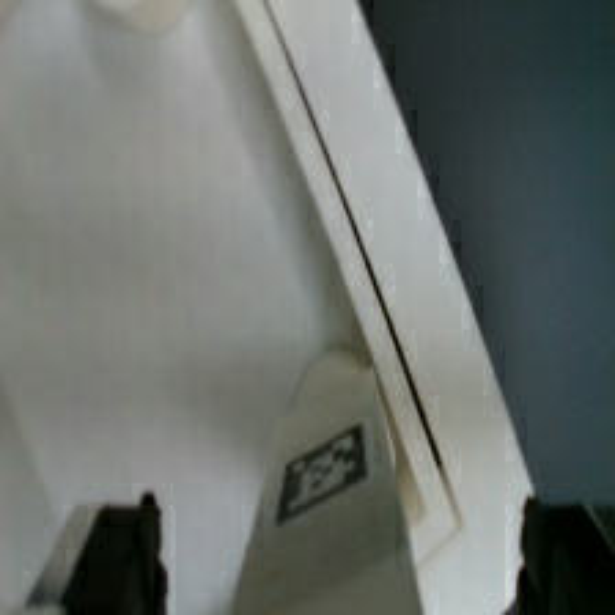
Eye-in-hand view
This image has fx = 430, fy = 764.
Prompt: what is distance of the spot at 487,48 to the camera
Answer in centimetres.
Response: 14.7

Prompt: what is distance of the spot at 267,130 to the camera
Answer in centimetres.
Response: 15.0

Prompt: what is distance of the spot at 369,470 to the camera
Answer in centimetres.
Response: 9.5

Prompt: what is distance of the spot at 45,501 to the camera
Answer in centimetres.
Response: 16.5

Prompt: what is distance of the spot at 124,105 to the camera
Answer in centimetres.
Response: 15.2

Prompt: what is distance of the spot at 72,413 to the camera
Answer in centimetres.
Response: 16.2

